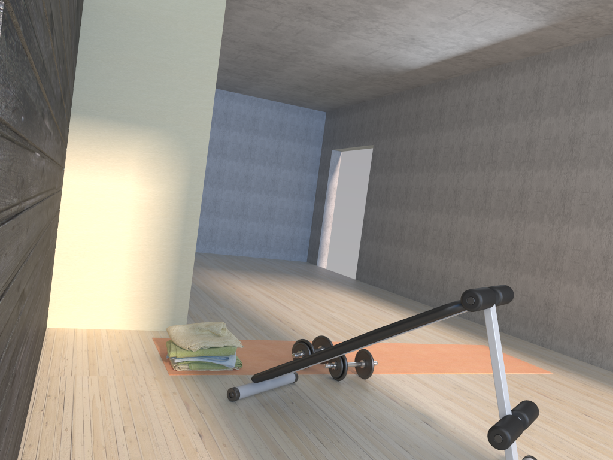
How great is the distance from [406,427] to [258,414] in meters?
0.70

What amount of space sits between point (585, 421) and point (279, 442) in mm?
1819

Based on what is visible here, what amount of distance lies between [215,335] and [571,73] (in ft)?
13.1

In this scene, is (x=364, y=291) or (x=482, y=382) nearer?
(x=482, y=382)

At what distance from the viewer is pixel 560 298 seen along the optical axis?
4.70 meters

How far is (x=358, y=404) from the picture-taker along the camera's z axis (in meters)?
2.72

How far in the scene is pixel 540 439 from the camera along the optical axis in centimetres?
257

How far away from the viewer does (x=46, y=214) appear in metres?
1.88

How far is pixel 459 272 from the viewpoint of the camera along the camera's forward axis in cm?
595

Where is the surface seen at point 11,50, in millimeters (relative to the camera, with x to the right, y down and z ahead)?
(-356, -217, 640)

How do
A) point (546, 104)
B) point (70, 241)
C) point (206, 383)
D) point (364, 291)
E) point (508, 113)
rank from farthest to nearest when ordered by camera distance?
point (364, 291), point (508, 113), point (546, 104), point (70, 241), point (206, 383)

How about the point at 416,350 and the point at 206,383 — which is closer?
the point at 206,383

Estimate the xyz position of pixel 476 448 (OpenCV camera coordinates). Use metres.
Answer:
(0.76, 0.97, 2.36)

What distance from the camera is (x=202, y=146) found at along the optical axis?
3.65 metres

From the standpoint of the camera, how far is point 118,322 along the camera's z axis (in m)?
3.54

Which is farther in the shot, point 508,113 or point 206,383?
point 508,113

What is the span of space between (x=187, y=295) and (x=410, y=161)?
4.25 metres

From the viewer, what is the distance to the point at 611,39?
4503 millimetres

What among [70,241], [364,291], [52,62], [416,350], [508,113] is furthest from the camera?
[364,291]

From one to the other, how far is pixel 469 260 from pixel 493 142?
1.29m

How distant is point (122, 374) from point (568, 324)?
3.72m

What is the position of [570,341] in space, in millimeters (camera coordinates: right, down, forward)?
(2266, 960, 4563)

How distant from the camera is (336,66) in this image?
658cm
